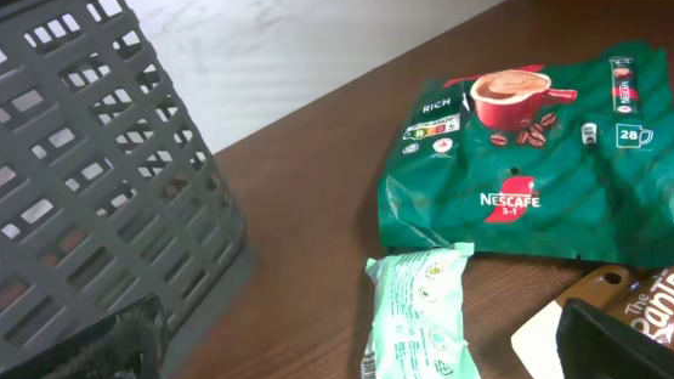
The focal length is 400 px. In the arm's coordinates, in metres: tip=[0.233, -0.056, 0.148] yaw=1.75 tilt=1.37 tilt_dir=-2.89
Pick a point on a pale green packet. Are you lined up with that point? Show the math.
Pale green packet: at (420, 318)
Where the gripper would land if it went straight down: below the image
Gap right in the image ≈ -0.011 m
Gap up in the image ≈ 0.077 m
Image right, in the arm's axes = (cos(yaw), sin(yaw)) = (cos(1.75), sin(1.75)) = (-0.178, 0.984)
Image up, in the arm's axes = (-sin(yaw), cos(yaw)) = (-0.984, -0.178)
Move = gap right × image right + gap up × image up = -0.011 × (-0.178, 0.984) + 0.077 × (-0.984, -0.178) = (-0.074, -0.025) m
New position = tip + move = (0.233, -0.056) + (-0.074, -0.025) = (0.159, -0.081) m
Length of the move = √((-0.074)² + (-0.025)²) = 0.078 m
Lined up (within 0.02 m)? 0.078 ≥ 0.02, so no
